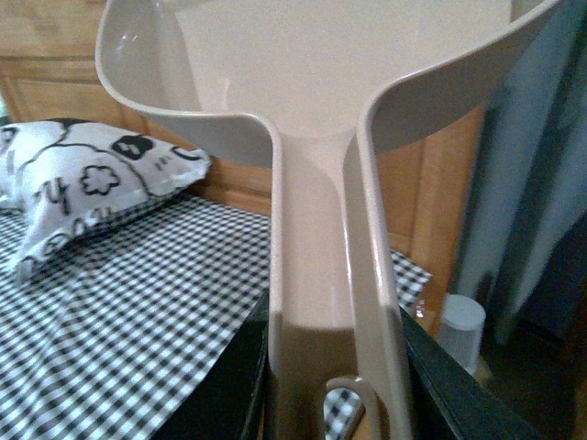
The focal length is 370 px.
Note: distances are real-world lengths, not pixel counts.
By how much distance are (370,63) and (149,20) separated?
14.6 centimetres

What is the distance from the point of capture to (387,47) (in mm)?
191

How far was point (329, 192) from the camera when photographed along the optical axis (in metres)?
0.120

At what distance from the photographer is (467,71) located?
108 mm

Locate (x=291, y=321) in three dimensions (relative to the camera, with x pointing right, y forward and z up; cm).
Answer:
(0.0, 8.4, -2.2)

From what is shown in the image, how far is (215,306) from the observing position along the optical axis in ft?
1.640

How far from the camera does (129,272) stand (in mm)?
570

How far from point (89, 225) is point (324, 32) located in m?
0.561

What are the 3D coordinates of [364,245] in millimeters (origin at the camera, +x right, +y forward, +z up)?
(18, 91, -5)

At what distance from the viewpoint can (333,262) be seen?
104 mm

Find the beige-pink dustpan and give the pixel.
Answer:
[322,137]

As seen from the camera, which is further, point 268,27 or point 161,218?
point 161,218

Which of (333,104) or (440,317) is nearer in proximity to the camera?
(333,104)

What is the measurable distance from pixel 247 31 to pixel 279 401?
220mm

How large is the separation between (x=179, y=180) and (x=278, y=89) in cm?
58.9

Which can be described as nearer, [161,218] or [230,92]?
[230,92]

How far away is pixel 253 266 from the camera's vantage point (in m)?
0.574

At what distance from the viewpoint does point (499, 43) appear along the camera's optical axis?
0.334 ft
